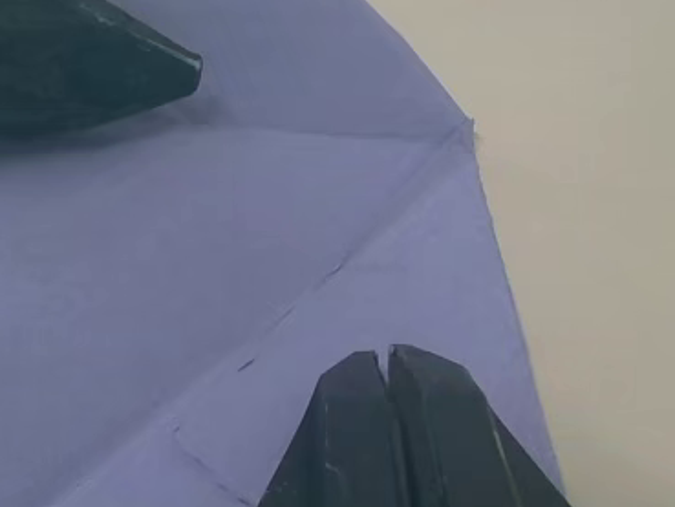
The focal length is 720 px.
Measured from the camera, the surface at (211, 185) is 12.4 cm away.
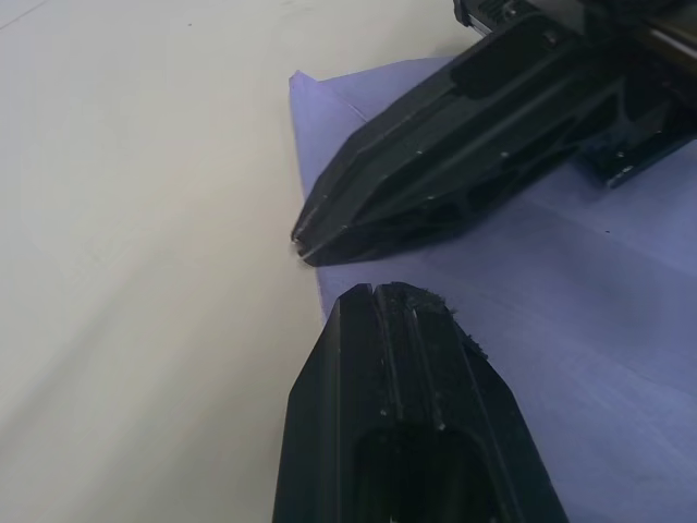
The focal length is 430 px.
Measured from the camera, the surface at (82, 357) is 9.7 cm away.
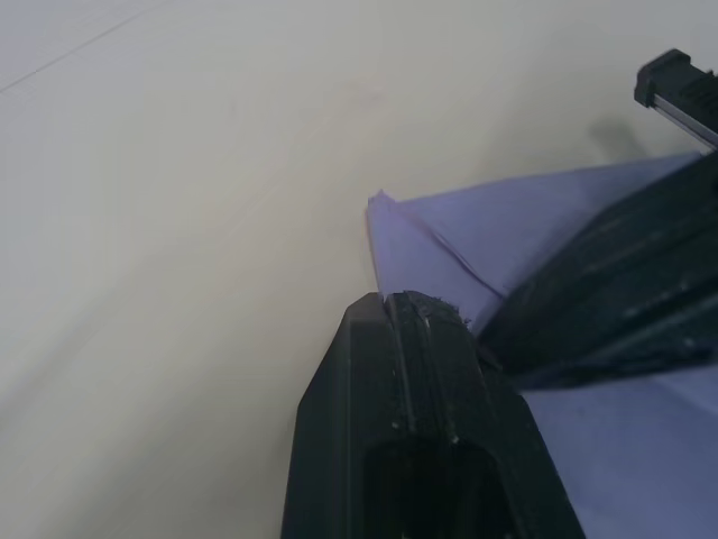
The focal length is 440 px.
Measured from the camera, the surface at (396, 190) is 11.9 cm away.
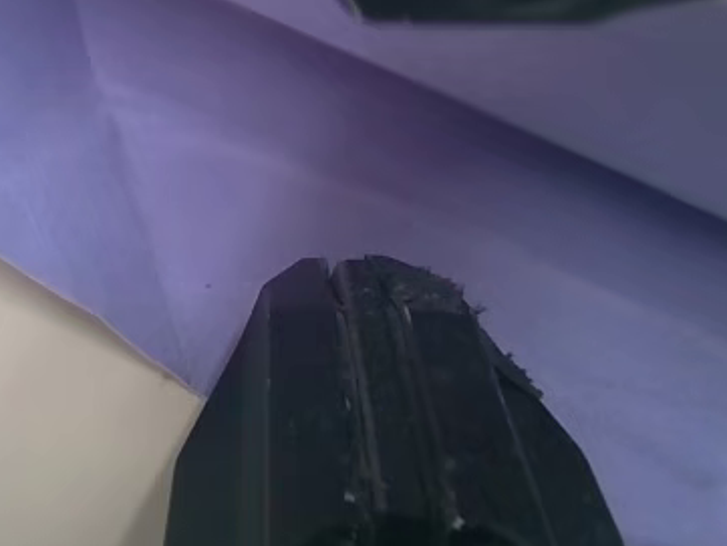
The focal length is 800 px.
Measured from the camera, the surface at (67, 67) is 11.0 cm away.
